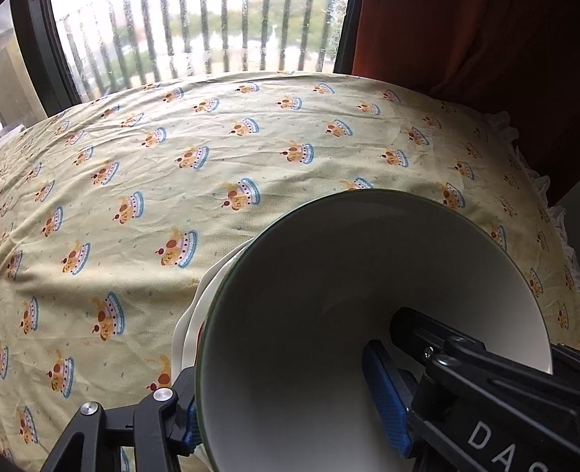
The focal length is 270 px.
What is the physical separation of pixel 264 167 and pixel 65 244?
233 millimetres

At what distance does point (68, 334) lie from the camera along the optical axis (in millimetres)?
166

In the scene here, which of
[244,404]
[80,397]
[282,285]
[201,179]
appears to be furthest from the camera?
[201,179]

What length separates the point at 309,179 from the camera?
0.880 ft

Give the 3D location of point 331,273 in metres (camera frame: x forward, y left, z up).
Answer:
(0.107, -0.017, -0.015)

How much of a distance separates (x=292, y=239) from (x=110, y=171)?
29.7cm

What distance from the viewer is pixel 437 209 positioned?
0.10 meters

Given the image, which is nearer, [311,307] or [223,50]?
[311,307]

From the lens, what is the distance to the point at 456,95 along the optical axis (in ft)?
1.28

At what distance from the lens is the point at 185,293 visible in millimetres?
195

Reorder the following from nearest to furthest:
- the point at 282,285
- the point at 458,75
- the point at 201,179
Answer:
the point at 282,285, the point at 201,179, the point at 458,75

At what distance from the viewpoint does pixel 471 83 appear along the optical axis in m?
0.34

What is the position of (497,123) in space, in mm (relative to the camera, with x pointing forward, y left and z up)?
(412, -437, 264)

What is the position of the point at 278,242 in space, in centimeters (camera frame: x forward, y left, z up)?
(8.6, 0.4, -0.2)

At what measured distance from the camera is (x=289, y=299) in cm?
9.7

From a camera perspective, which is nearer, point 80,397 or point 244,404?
point 244,404

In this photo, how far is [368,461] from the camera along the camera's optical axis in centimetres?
7.9

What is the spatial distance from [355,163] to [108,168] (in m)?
0.30

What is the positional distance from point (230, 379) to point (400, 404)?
2.10 inches

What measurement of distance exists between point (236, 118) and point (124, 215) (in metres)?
0.18

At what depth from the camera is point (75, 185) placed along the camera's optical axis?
0.838ft

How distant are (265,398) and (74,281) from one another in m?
0.23

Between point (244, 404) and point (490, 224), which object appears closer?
point (244, 404)
